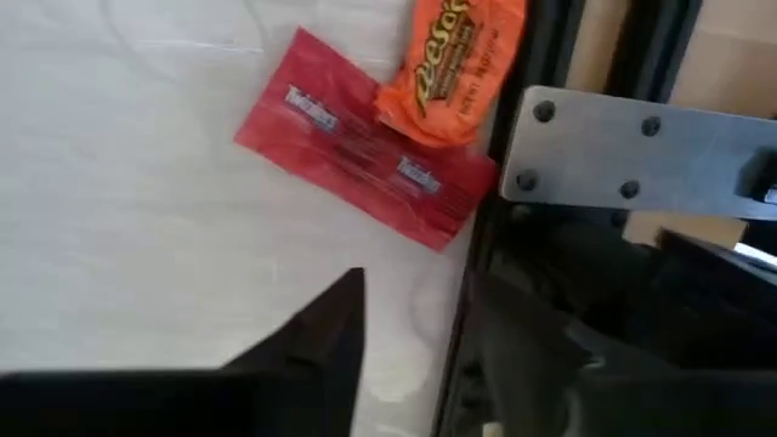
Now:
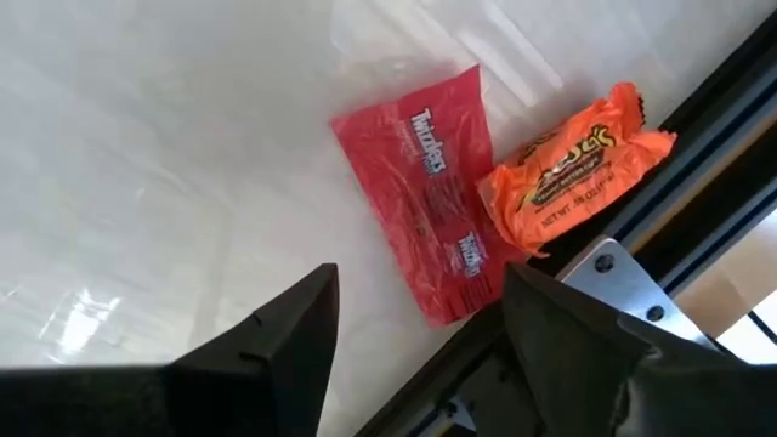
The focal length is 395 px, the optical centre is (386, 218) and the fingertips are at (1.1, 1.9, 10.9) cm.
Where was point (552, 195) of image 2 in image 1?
[451, 83]
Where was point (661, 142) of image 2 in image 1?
out of view
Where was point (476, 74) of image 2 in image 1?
[311, 35]
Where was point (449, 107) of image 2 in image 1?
[307, 72]
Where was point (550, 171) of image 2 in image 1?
[423, 65]
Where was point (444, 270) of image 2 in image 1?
[406, 199]
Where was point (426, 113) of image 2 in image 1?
[292, 88]
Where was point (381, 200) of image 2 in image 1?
[314, 175]
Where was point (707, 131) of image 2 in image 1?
out of view
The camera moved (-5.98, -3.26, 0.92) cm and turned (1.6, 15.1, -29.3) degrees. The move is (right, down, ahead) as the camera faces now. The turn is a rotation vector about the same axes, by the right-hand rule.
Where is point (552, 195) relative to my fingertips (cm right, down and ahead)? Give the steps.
Same point in image 1: (451, 83)
Lens distortion: small
Without the rotation = (451, 83) rotated by (-1.6, -15.1, 29.3) degrees = (404, 120)
Disparity in x = 404 - 552 = -148 px
Pixels from centre = 404 - 386 = 18 px
Depth = (focal length * move right - pixels from centre * move ahead) / disparity = (395 * (-5.98) - 18 * 0.92) / (-148) = (-2362.1 - 16.56) / (-148) = -2378.66 / (-148) = 16.1 cm
Right of the camera = (x - centre x) * depth / focal length = (552 - 386) * 16.1 / 395 = 6.8 cm
Down from the camera = (y - centre y) * depth / focal length = (195 - 218) * 16.1 / 395 = -0.9 cm
From the fingertips = (right, down, depth) - fingertips = (6.8, -0.9, 16.1) - (1.1, 1.9, 10.9) = (5.7, -2.8, 5.2) cm
Between the fingers? no
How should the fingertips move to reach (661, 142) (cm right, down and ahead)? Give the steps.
Same point in image 1: out of view, so can't triangulate
Depth by eye ≈ 14.6 cm
Right of the camera = (x - centre x) * depth / focal length = (661 - 386) * 14.6 / 395 = 10.2 cm
Down from the camera = (y - centre y) * depth / focal length = (142 - 218) * 14.6 / 395 = -2.8 cm
From the fingertips = (right, down, depth) - fingertips = (10.2, -2.8, 14.6) - (1.1, 1.9, 10.9) = (9.1, -4.7, 3.7) cm
Between the fingers? no
